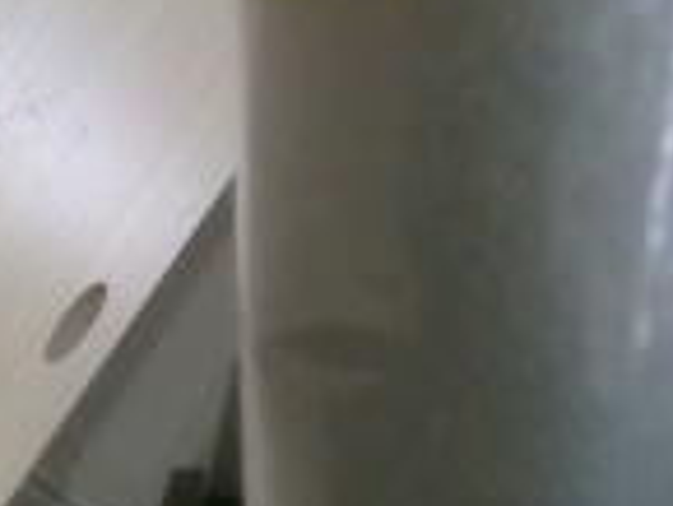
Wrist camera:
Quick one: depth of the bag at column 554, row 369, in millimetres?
It's 57 millimetres away.

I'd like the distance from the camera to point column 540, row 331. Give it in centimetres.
5.7 centimetres from the camera.

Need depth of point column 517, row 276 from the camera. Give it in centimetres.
Around 5.6 centimetres.

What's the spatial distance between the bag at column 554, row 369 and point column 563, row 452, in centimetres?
That's roughly 0.5 centimetres.

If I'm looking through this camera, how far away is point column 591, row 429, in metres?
The camera is 0.057 metres from point column 591, row 429.

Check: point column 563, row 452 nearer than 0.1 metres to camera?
Yes.

